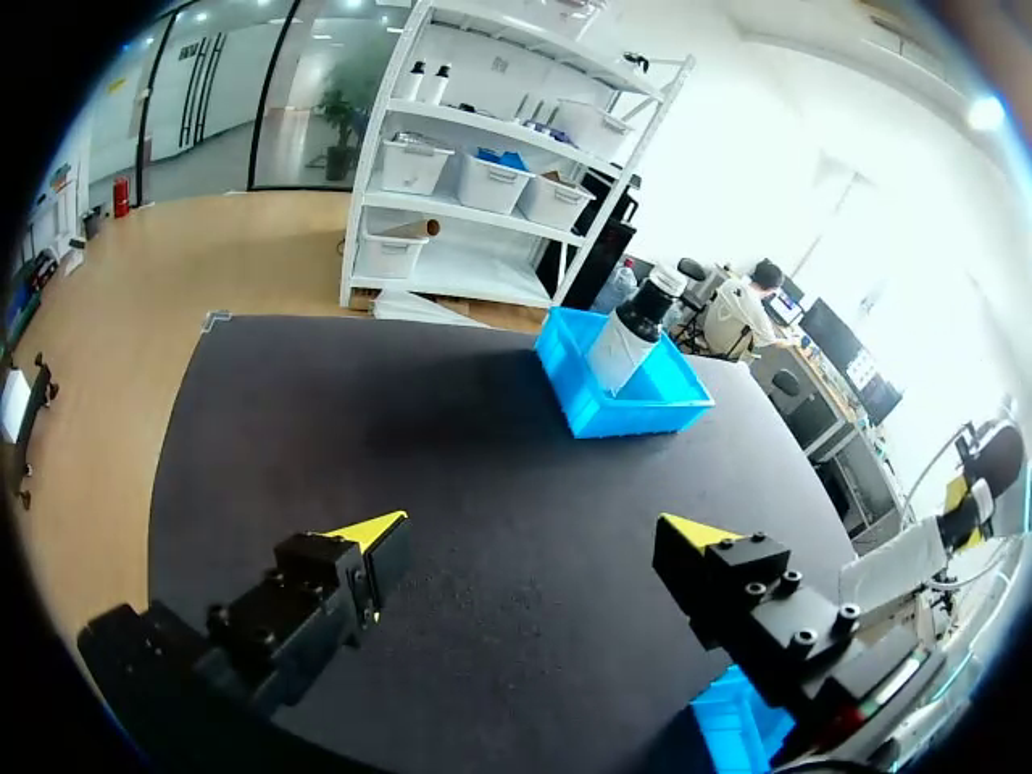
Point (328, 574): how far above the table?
Point (328, 574) is 20 cm above the table.

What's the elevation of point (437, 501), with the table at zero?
Point (437, 501) is 0 cm above the table.

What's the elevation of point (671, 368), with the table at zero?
Measured up from the table, point (671, 368) is at 5 cm.

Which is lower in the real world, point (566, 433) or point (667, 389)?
Of point (566, 433) and point (667, 389), point (566, 433) is lower.

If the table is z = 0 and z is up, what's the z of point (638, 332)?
Relative to the table, the height of point (638, 332) is 13 cm.

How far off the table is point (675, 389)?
Point (675, 389) is 3 cm above the table.

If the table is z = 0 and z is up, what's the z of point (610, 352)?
Point (610, 352) is 9 cm above the table.

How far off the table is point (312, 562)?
Point (312, 562) is 19 cm above the table.

